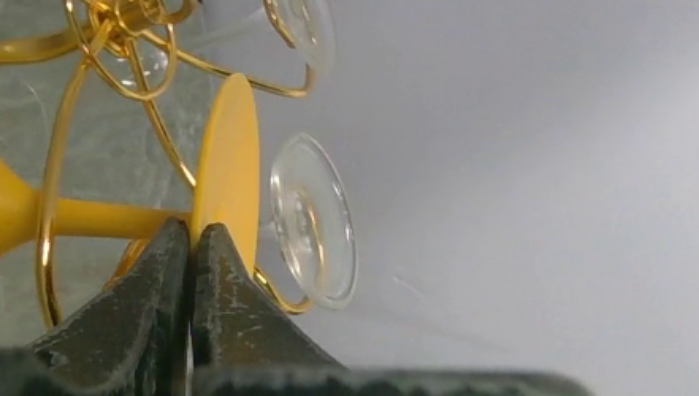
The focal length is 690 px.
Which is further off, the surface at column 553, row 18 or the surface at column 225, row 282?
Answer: the surface at column 553, row 18
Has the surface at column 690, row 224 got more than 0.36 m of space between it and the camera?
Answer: yes
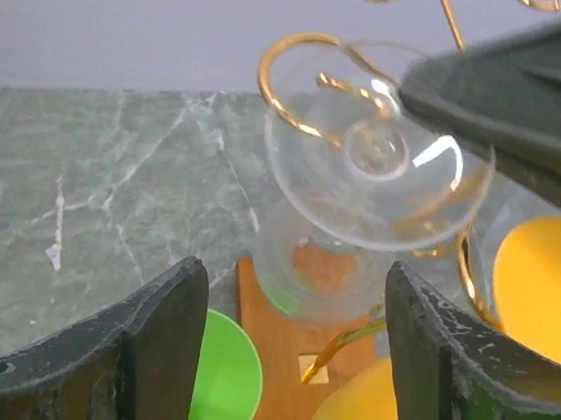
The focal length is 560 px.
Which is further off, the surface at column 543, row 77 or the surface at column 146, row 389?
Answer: the surface at column 543, row 77
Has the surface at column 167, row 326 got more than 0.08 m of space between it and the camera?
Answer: yes
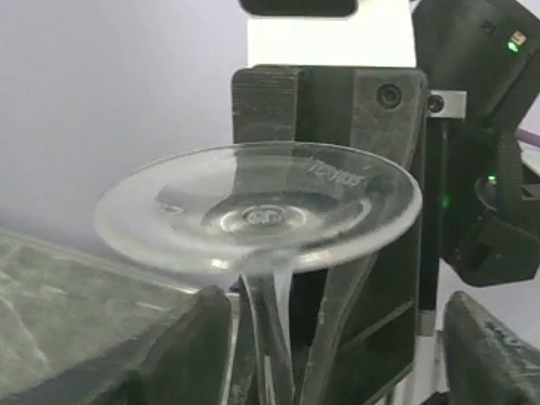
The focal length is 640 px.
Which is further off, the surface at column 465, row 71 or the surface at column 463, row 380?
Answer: the surface at column 465, row 71
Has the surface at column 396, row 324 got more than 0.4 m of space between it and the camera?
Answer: no
